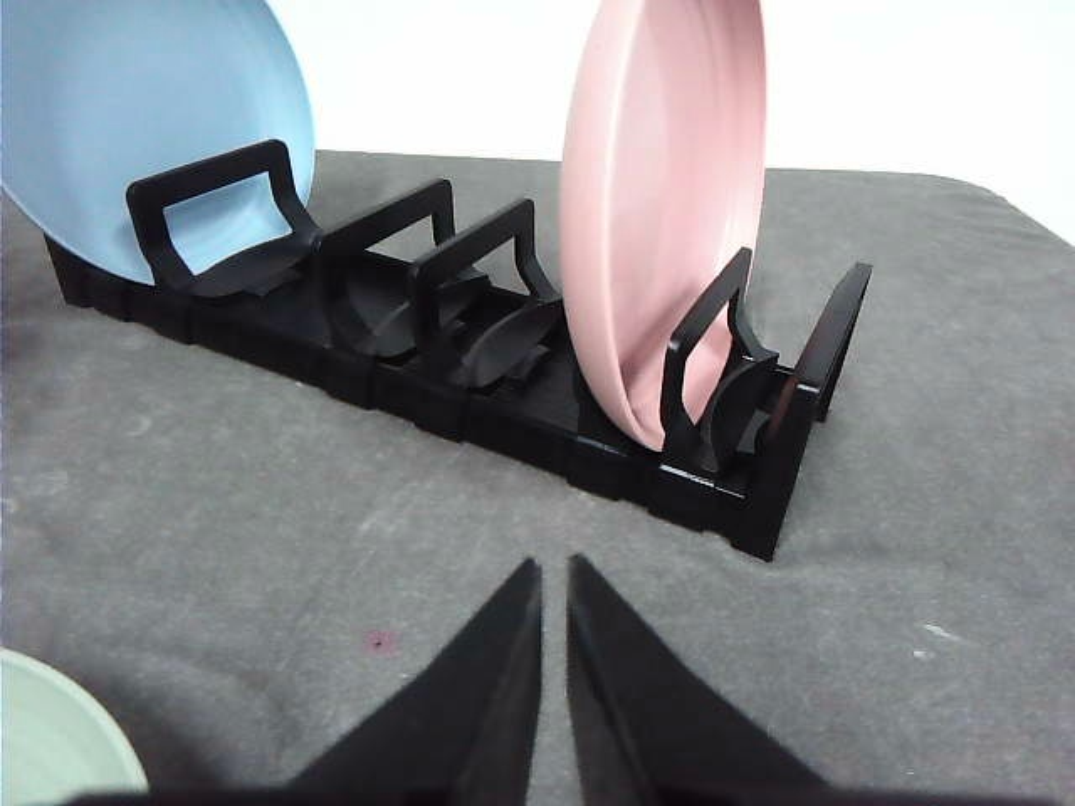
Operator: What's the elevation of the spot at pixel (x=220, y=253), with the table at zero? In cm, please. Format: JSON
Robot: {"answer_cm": 2.4}
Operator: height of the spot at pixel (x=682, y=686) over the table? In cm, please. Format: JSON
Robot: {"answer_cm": 14.9}
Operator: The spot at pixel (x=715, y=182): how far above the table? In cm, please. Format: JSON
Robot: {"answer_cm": 9.3}
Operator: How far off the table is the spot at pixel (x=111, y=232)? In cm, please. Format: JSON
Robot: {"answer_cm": 4.6}
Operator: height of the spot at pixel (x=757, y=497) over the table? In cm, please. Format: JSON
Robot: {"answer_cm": 2.5}
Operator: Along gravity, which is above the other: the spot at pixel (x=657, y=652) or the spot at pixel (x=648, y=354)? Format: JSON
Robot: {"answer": "spot at pixel (x=657, y=652)"}
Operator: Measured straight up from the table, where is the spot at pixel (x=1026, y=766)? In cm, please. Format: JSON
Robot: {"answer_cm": 0.0}
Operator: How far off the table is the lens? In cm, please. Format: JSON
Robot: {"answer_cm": 21.0}
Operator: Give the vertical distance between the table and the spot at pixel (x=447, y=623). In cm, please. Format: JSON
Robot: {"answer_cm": 0.0}
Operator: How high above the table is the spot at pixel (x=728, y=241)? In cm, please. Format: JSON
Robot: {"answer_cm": 6.4}
